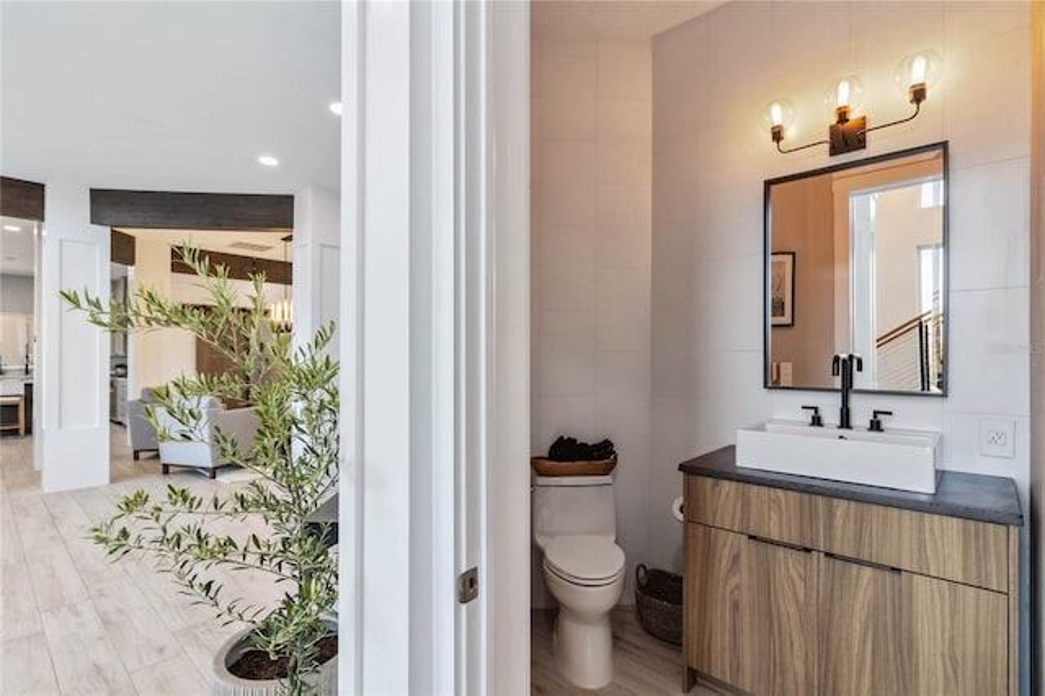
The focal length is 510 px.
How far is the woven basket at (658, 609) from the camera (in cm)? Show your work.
Endpoints: (660, 568), (659, 640)
Physical size ≈ 31.8 cm
Size in the image = √((660 − 659)² + (640 − 568)²) = 72 px
Depth = focal length × physical size / size in the image = 510 × 31.8 / 72 = 225.2 cm
